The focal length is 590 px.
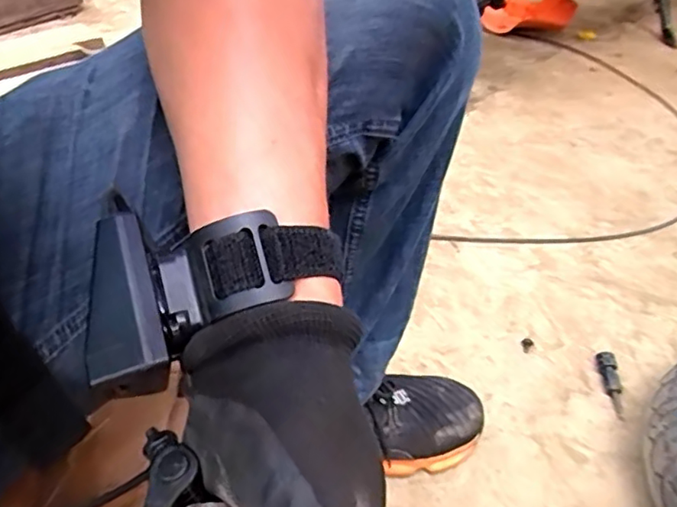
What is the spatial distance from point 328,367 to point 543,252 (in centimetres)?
71.0

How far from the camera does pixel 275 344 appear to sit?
20.4cm

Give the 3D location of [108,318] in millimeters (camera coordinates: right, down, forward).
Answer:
(-87, 24, 222)

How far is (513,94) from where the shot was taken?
51.12 inches

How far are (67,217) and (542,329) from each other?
2.026 feet

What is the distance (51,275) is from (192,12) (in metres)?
0.15

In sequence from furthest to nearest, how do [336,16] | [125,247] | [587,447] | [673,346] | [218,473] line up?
[673,346] > [587,447] > [336,16] > [125,247] > [218,473]

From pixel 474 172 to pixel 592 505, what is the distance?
1.894 feet

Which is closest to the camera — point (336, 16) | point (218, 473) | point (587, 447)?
point (218, 473)

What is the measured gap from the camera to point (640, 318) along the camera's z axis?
777 mm

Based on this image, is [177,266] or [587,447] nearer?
[177,266]

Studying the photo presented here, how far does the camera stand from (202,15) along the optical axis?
0.24 m

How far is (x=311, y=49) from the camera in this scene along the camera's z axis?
0.25 m

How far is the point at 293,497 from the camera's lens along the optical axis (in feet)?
0.57

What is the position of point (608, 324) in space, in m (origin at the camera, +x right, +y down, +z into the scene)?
(0.355, 0.093, 0.767)

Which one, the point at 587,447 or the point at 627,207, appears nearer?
the point at 587,447

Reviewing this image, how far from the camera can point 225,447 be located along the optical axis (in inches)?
8.01

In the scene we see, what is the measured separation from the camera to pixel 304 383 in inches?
7.94

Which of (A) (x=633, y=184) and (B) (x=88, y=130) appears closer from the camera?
(B) (x=88, y=130)

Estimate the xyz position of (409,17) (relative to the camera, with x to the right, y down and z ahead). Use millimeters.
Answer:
(36, -120, 296)

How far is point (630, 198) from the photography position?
98.5 centimetres

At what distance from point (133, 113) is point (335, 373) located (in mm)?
181

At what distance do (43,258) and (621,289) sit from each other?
0.75 meters
